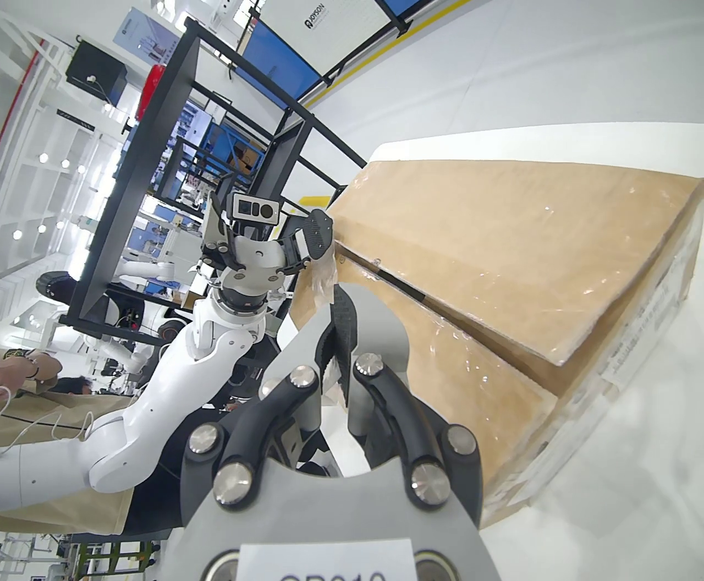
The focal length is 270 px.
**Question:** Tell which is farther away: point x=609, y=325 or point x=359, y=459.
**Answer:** point x=359, y=459

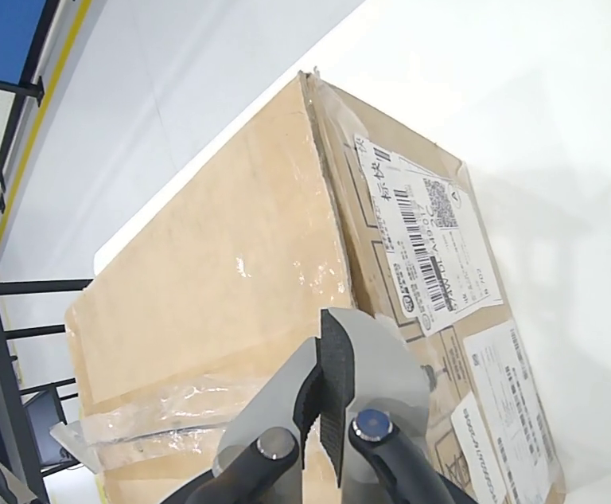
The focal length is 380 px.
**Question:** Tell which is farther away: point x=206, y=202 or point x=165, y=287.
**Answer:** point x=165, y=287

